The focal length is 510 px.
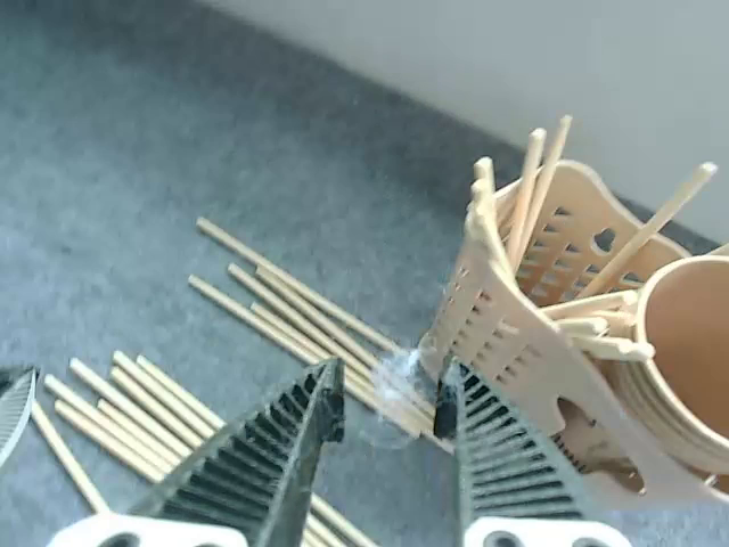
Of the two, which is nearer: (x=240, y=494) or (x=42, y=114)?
(x=240, y=494)

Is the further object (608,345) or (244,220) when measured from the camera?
(244,220)

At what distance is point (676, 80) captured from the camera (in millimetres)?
359

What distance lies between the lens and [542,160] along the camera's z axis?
17.92 inches

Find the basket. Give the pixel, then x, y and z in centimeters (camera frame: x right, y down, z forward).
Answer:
[513, 331], at (6.0, 2.5, 22.8)

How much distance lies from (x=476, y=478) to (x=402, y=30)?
43.5 centimetres

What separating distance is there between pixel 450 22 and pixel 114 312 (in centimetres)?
33.8

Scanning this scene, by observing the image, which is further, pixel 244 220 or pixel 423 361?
pixel 244 220

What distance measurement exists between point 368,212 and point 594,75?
0.199 meters

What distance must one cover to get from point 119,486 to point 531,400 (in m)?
0.238

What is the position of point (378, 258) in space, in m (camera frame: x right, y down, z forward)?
(0.001, -0.012, 0.394)

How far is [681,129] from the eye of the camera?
38.2 cm

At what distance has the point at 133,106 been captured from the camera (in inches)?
17.78

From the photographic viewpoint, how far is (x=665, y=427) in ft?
0.566

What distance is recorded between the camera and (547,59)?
0.398 metres

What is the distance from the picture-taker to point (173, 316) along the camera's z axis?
354 mm

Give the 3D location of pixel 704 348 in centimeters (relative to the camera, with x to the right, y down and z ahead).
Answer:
(14.1, 3.2, 22.2)

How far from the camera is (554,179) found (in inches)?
9.86
